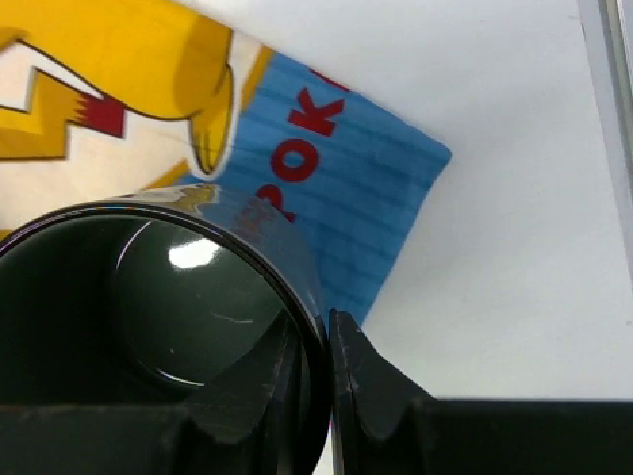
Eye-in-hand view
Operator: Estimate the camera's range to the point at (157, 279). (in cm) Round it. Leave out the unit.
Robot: 19
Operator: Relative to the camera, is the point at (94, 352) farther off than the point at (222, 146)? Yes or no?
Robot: no
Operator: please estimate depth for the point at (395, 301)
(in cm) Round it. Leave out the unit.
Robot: 25
